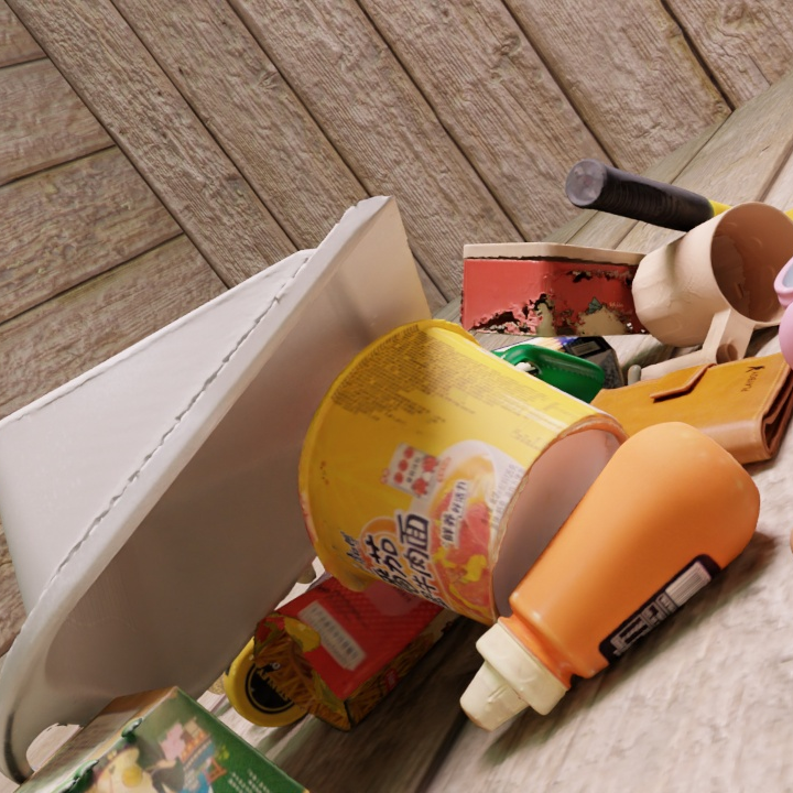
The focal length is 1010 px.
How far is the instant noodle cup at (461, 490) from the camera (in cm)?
48.4
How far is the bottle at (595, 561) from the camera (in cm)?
42.0
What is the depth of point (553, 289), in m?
0.724
